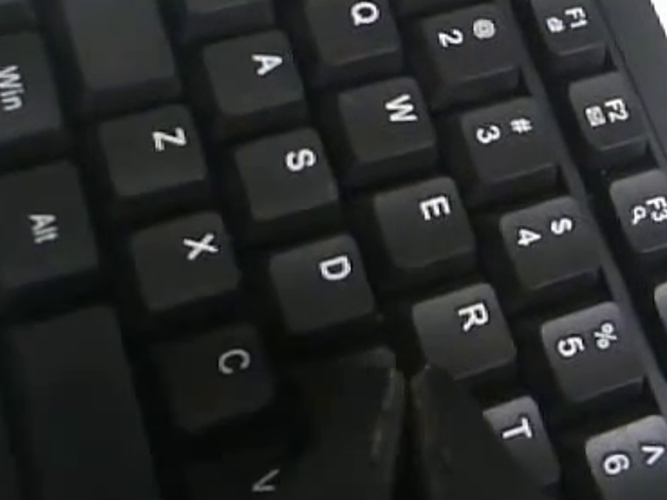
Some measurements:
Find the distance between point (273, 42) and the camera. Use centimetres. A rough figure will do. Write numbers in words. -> fifteen centimetres
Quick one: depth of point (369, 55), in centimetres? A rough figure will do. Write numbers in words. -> fifteen centimetres
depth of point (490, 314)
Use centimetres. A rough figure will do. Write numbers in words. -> fourteen centimetres
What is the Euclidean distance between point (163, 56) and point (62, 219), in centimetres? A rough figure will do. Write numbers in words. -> three centimetres
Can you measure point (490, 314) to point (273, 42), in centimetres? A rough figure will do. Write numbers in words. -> six centimetres
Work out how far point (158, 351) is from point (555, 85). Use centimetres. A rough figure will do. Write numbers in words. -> eight centimetres
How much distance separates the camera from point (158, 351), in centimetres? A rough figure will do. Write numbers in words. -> thirteen centimetres
